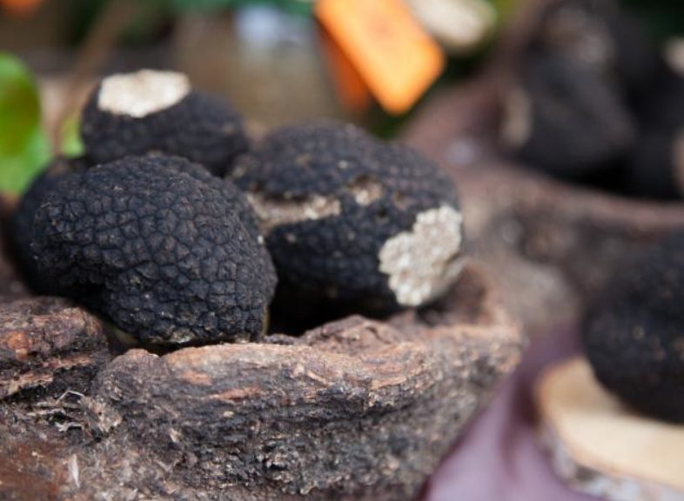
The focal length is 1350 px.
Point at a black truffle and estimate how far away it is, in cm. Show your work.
Position in the image: (157, 251)
Edge pixels: (40, 206), (271, 295)
Span in the image = √((271 − 40)² + (295 − 206)²) = 248 px
Actual span ≈ 5.2 cm
Distance = focal length × actual span / span in the image = 1350 × 5.2 / 248 = 28.3 cm
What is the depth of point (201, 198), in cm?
28.7
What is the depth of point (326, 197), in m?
0.313
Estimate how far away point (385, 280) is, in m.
0.317
